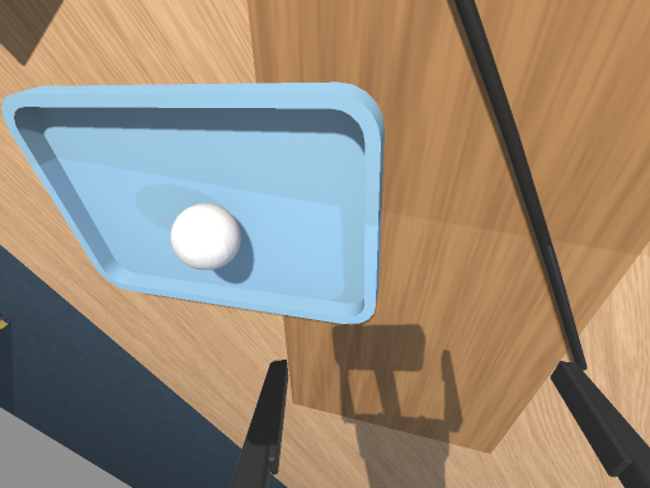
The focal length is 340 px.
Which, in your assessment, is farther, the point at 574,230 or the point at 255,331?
the point at 255,331

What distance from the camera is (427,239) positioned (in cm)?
21.1

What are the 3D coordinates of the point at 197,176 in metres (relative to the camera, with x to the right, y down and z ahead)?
(-0.082, -0.044, 0.221)

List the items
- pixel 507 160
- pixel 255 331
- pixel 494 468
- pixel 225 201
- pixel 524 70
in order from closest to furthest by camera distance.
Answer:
pixel 524 70 < pixel 507 160 < pixel 225 201 < pixel 255 331 < pixel 494 468

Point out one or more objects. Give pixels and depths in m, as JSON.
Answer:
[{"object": "ball", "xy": [206, 237], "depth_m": 0.201}, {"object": "tray", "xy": [225, 164], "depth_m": 0.210}]

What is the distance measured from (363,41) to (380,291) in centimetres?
15.7

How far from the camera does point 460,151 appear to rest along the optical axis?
17.4 cm

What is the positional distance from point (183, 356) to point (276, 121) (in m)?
0.306

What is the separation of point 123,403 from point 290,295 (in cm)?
266.2

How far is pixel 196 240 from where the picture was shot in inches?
7.89

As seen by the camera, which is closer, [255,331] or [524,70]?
[524,70]

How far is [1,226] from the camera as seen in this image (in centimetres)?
31.7

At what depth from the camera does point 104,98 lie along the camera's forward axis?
0.187 metres

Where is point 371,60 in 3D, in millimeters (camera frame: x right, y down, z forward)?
(21, -85, 159)

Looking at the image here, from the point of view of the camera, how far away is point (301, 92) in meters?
0.159

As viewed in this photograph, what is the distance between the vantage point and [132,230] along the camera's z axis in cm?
26.9

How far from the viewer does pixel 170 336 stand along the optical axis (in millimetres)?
363

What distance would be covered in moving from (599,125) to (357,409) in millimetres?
319
